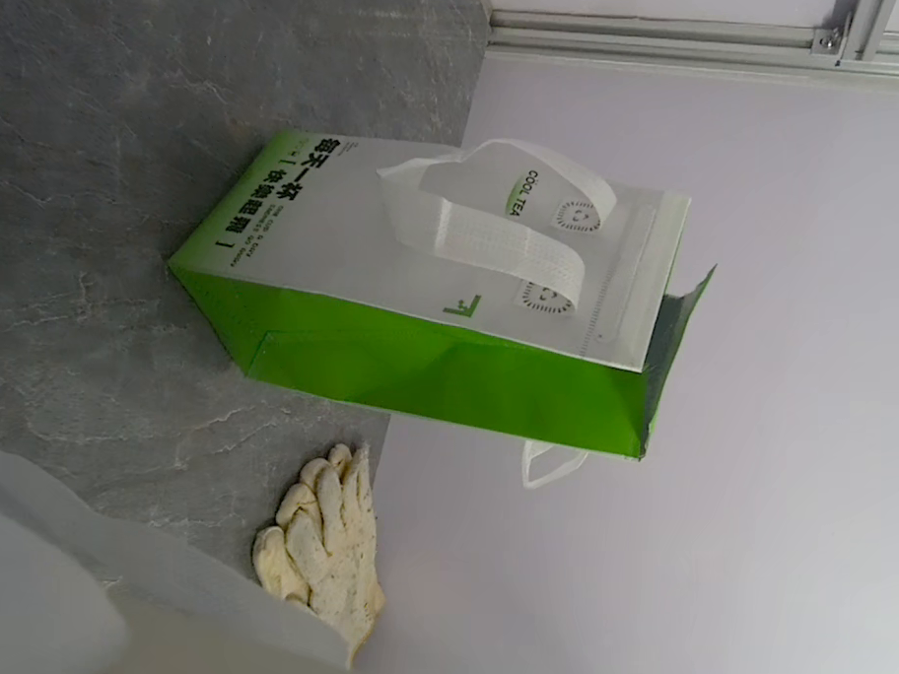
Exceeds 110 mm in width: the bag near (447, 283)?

yes

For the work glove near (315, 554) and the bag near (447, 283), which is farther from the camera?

work glove

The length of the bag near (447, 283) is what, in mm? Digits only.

278

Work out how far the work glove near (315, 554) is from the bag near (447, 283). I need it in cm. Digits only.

31.5

